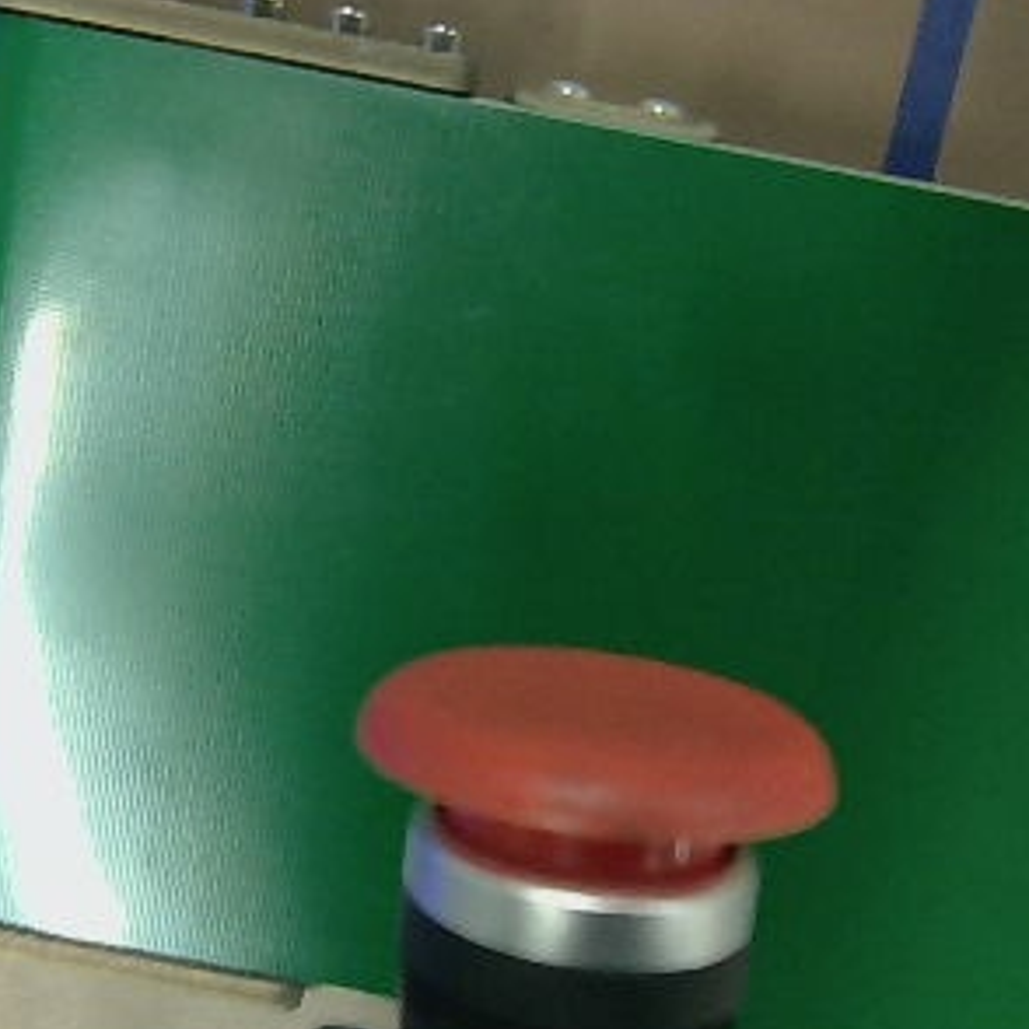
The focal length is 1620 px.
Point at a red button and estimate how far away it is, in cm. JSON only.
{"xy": [579, 743], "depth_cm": 13.9}
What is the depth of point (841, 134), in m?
0.317
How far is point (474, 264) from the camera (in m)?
0.258
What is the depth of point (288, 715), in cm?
27.5
